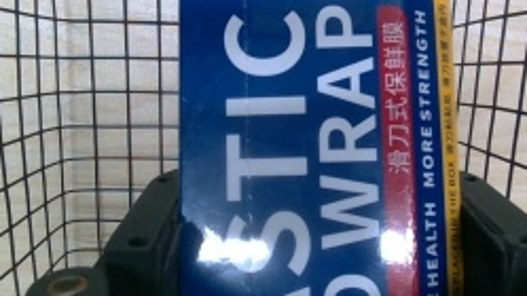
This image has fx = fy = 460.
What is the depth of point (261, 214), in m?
0.071
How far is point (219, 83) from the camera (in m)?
0.072
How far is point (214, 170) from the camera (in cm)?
7.2
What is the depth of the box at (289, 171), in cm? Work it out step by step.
Actual size ~ 4.4 cm
Edges: (180, 171), (456, 171)
Size in the image = 456 - 180 = 276 px
Distance from the camera = focal length * actual size / size in the image = 460 * 4.4 / 276 = 7.3 cm
